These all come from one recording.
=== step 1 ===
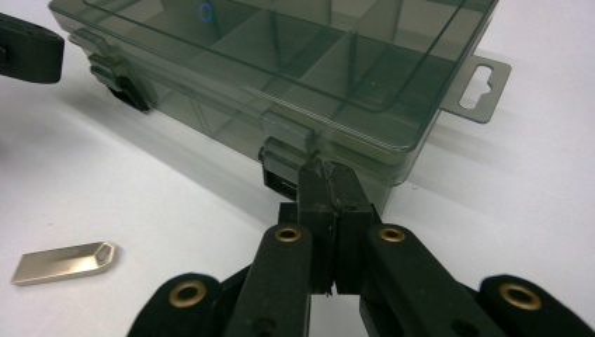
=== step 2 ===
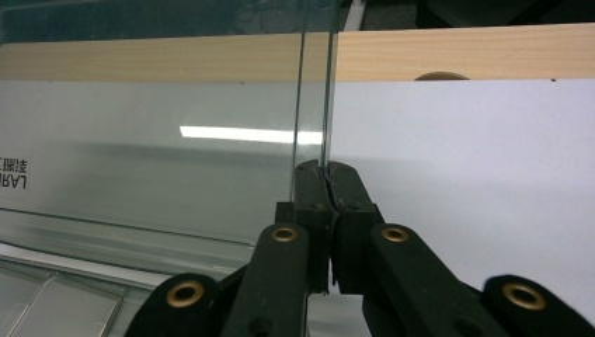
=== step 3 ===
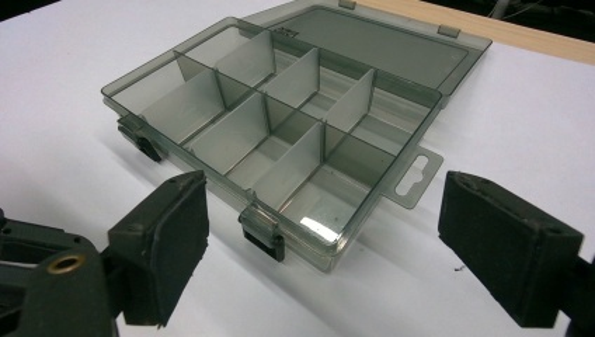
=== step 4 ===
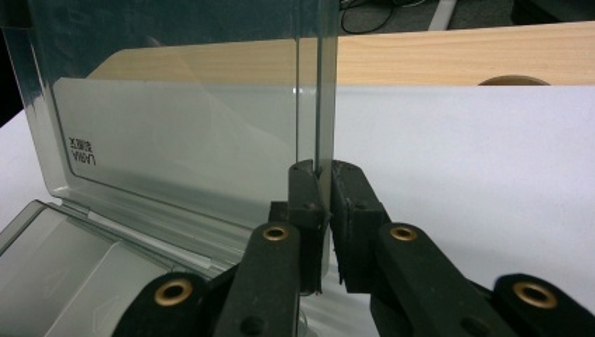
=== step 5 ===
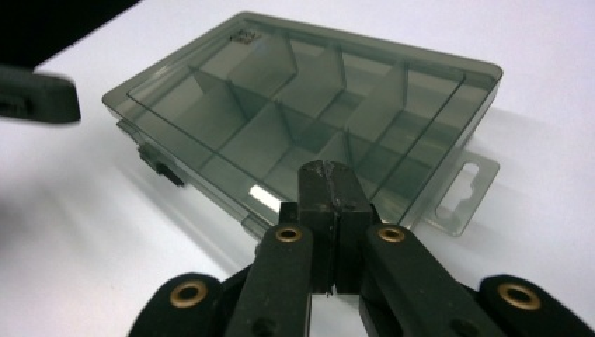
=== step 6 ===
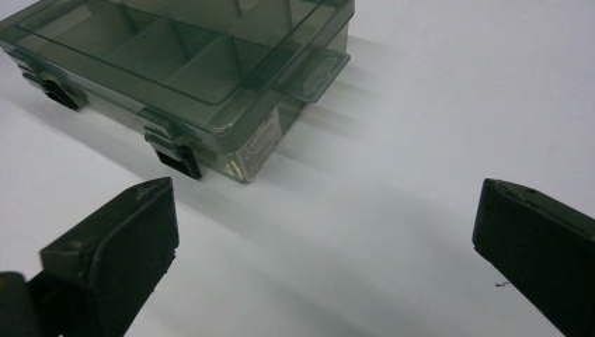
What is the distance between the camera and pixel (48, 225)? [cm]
16.1 centimetres.
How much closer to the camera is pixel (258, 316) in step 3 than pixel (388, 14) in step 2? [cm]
124.8 centimetres.
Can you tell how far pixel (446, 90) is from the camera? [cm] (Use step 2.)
19.1 centimetres.
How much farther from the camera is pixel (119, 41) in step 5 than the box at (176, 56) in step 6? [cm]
17.9 centimetres.
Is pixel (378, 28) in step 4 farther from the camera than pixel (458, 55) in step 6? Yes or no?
Yes.
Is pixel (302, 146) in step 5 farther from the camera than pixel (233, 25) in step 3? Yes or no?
No.
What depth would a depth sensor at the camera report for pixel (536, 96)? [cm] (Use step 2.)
17.6 centimetres.
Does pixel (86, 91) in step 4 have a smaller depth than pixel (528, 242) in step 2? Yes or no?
No.
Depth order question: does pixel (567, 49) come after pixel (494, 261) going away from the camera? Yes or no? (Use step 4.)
Yes.
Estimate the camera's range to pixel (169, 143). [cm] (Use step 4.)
16.5 centimetres.
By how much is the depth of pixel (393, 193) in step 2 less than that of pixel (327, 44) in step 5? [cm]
5.2 centimetres.
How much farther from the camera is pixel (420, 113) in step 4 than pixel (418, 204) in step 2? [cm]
3.5 centimetres.
